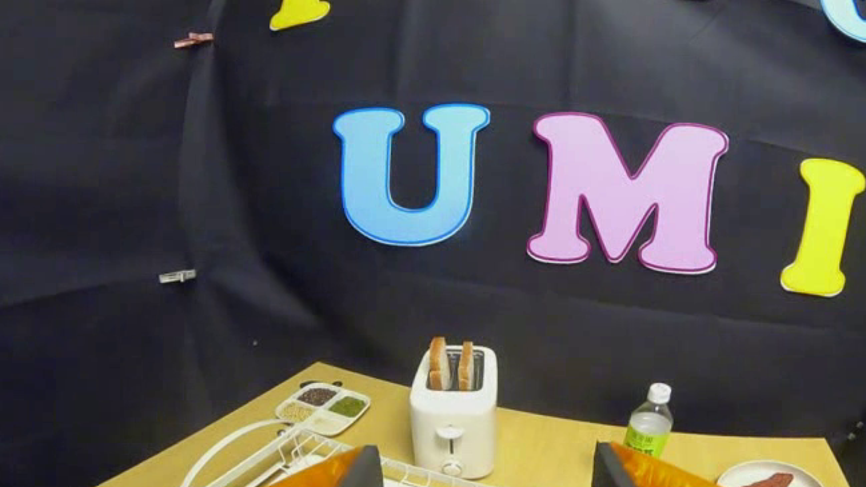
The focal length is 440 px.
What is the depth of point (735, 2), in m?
0.572
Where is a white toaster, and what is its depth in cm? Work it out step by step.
Pixel: (450, 412)
Edges: (411, 412), (494, 412)
Apparent size = 494 - 411 = 83 px
Physical size: about 10.7 cm
Distance from the camera = focal length * physical size / apparent size = 440 * 10.7 / 83 = 56.7 cm
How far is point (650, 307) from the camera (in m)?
0.750
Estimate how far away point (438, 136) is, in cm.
76.2
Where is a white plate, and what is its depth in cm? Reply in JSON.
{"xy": [746, 472], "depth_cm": 52.9}
